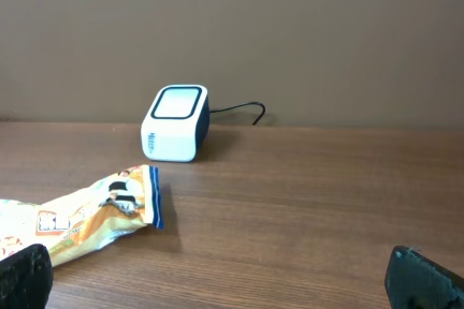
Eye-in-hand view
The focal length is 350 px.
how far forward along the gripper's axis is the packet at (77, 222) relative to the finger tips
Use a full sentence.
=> In the gripper's forward direction, the gap from the tips to the packet at (77, 222) measures 21.5 centimetres.
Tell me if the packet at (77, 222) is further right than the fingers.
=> No
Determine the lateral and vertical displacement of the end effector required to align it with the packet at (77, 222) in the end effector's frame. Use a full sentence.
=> To line the gripper up with the packet at (77, 222) in its own frame, it should move 14.7 centimetres to the left and 16.1 centimetres down.
